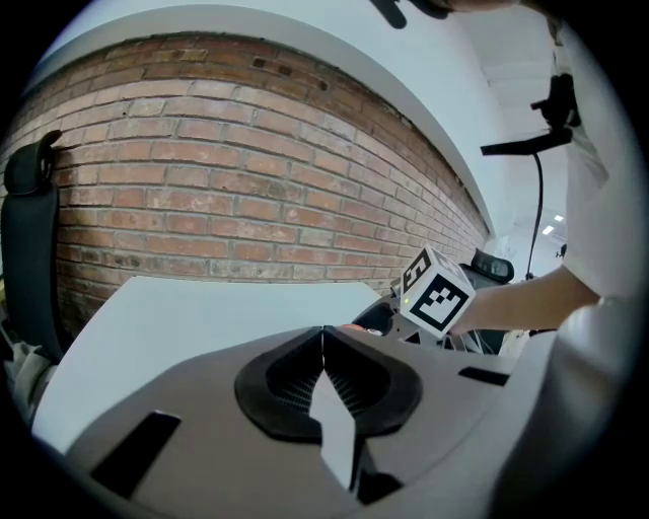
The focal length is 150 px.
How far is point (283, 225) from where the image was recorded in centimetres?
41.8

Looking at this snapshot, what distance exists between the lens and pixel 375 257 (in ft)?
2.034

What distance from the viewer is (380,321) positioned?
255mm

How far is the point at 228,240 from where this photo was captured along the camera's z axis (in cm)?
36.8

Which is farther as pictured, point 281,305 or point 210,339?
point 281,305

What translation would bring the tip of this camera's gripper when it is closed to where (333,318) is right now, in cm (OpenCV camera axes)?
(2.0, 10.9, 27.2)

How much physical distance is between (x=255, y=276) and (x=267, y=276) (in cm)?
3.7

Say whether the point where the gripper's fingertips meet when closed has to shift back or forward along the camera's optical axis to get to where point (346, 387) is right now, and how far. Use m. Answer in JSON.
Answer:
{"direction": "back", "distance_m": 0.031}

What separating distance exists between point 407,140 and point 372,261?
523 mm

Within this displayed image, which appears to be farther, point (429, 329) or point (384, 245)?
point (384, 245)

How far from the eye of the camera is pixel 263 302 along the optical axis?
372 millimetres

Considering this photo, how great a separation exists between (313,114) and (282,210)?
290 millimetres

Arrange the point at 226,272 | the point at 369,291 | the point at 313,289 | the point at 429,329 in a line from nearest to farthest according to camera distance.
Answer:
1. the point at 429,329
2. the point at 226,272
3. the point at 313,289
4. the point at 369,291

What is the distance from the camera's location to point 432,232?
771 millimetres

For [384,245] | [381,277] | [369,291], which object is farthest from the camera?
[381,277]

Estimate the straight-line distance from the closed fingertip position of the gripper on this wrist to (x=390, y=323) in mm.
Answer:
120

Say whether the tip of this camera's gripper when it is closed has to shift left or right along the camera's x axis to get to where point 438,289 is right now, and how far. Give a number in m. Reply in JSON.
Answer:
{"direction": "right", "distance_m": 0.109}

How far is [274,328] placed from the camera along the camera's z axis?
0.987ft

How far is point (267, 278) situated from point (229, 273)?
0.365 feet

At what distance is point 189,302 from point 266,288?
209 millimetres

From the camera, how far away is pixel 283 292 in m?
0.439

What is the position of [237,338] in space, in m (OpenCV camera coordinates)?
(-0.160, 0.155, 0.249)

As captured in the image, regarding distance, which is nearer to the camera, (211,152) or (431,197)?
(211,152)

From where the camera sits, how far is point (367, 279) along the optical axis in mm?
644

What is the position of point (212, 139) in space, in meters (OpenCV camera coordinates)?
(-0.261, -0.279, 0.263)

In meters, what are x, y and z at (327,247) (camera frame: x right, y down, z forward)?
(0.015, -0.029, 0.504)

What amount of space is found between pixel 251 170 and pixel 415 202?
66.4 cm
